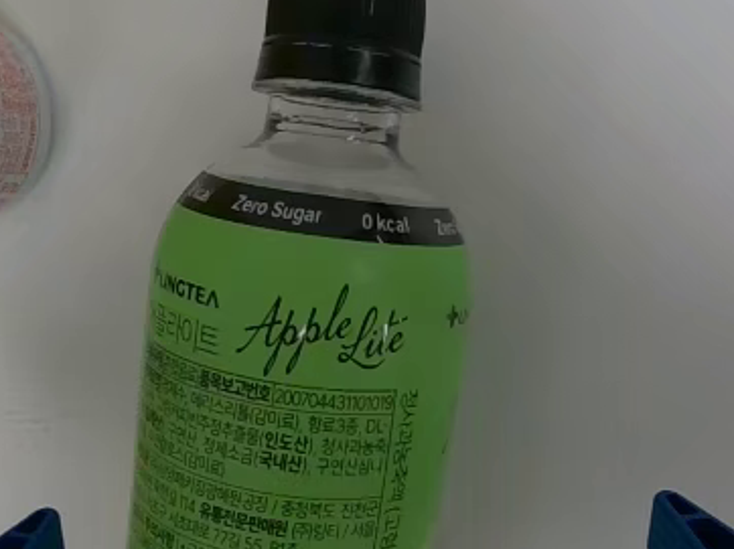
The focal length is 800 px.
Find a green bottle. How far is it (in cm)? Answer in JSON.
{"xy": [305, 343], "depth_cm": 13.0}
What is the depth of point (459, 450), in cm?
19.2
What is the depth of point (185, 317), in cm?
13.7
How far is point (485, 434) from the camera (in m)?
0.19
